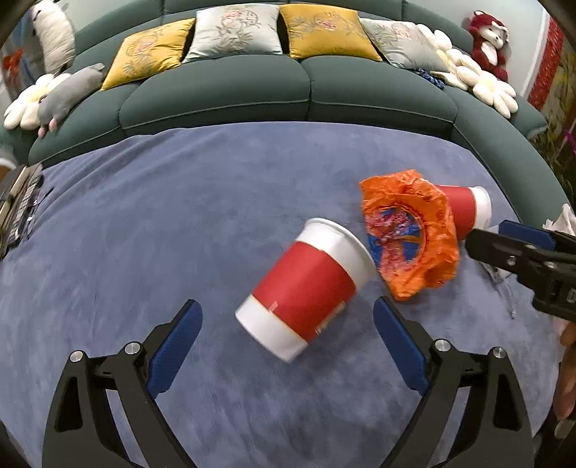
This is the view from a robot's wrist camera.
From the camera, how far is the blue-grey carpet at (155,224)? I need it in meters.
0.223 meters
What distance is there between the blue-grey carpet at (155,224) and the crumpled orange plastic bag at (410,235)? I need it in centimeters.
26.3 centimeters
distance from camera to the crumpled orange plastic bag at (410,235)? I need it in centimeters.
19.4 centimeters
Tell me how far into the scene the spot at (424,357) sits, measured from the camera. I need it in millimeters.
64 millimeters
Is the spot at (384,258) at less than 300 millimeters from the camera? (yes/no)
Yes
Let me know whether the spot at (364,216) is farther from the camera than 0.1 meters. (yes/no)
Yes
